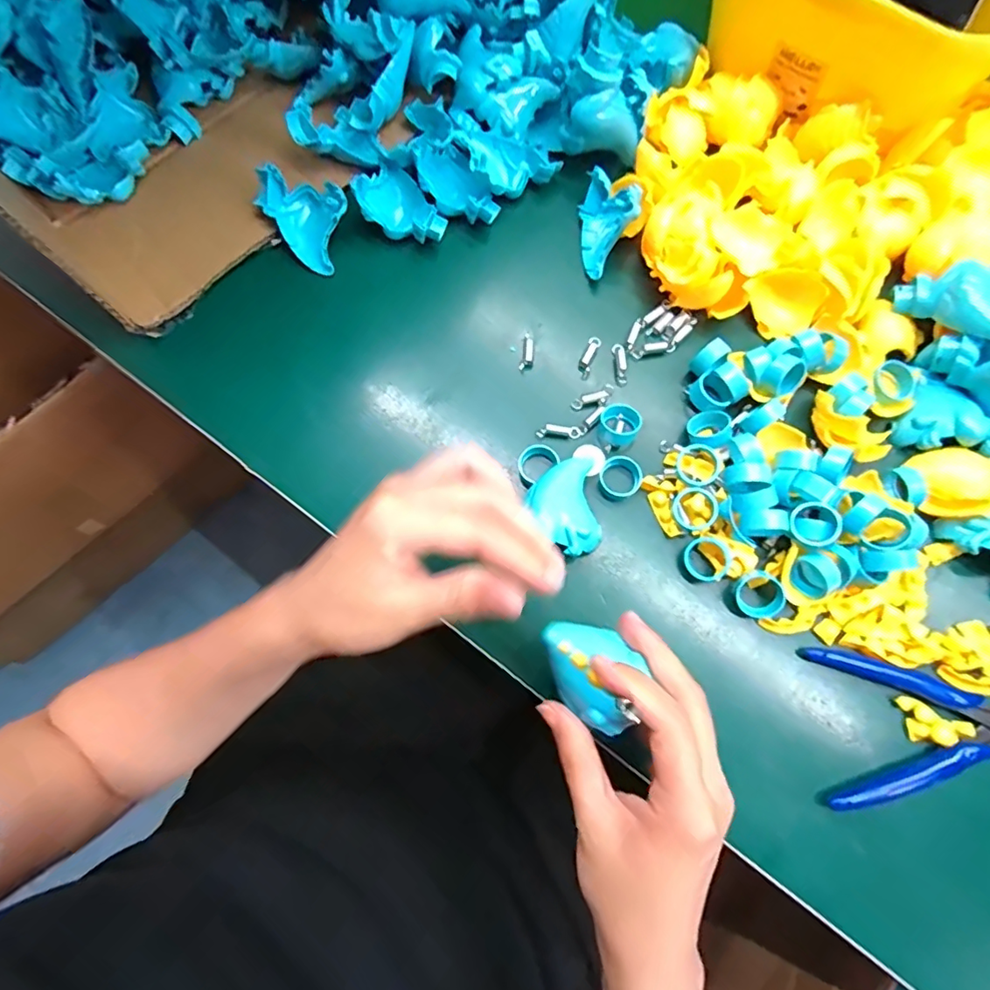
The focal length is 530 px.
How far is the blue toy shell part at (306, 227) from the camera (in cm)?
37.7
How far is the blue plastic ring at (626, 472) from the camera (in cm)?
33.4
